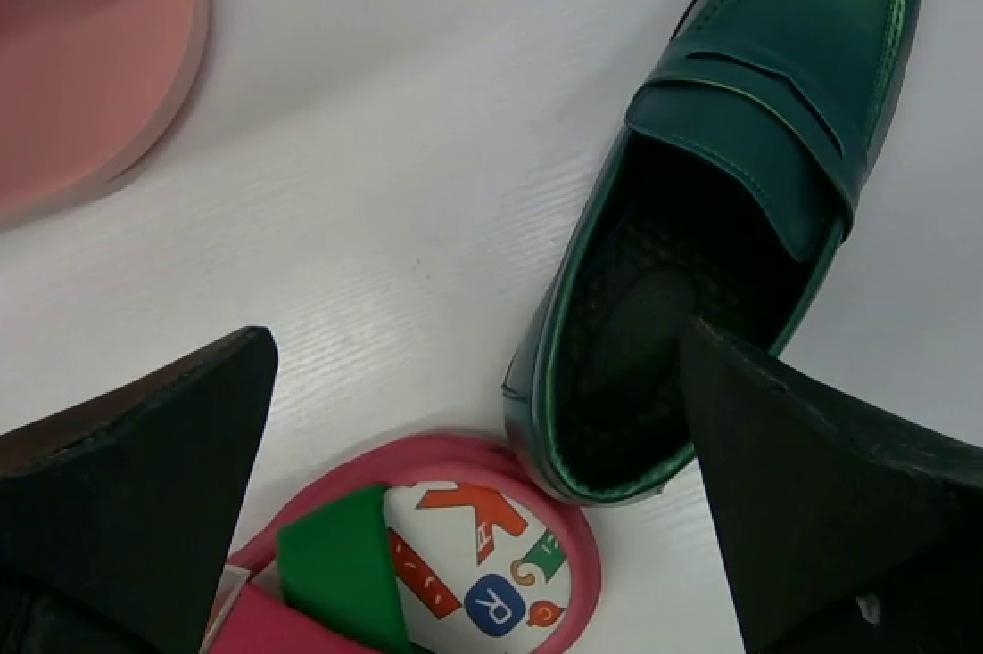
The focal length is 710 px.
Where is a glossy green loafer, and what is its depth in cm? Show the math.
Location: (719, 209)
Opposite edges: (628, 112), (854, 215)
Span in the image = sqrt((854 - 628)^2 + (215 - 112)^2) = 248 px
Real span ≈ 8.7 cm
Distance from the camera = focal length * real span / span in the image = 710 * 8.7 / 248 = 24.9 cm
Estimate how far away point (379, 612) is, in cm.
24.9
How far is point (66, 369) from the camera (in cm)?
32.1
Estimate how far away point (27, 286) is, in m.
0.326
